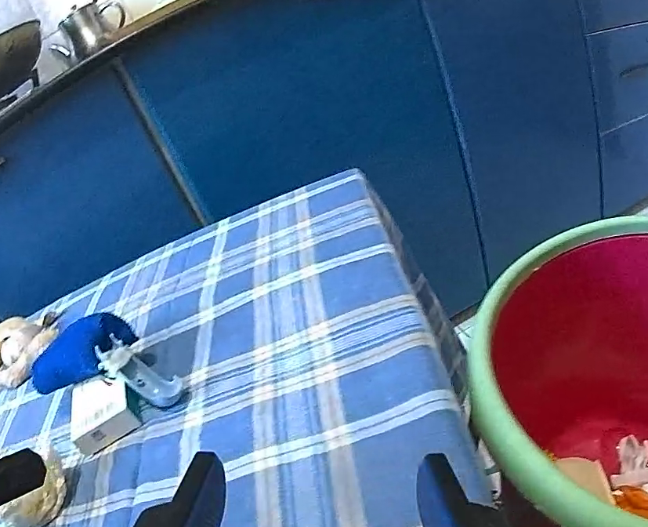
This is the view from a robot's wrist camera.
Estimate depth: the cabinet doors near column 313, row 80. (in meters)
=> 0.706 meters.
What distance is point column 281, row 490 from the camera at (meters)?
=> 0.211 meters.
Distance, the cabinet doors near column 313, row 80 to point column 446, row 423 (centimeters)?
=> 61.6 centimeters.
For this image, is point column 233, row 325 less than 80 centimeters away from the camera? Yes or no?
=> Yes.
